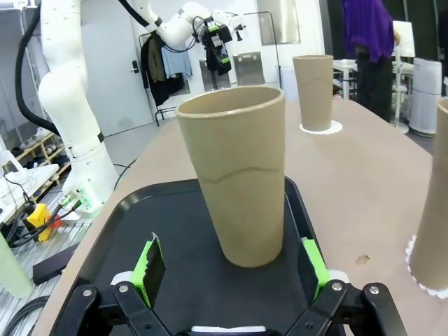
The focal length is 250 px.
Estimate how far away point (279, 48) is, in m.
3.385
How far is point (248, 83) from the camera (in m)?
3.669
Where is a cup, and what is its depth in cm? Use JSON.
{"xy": [232, 127], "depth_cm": 15.9}
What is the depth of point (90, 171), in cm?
59.6
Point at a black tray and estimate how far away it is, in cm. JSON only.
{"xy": [206, 290], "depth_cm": 22.2}
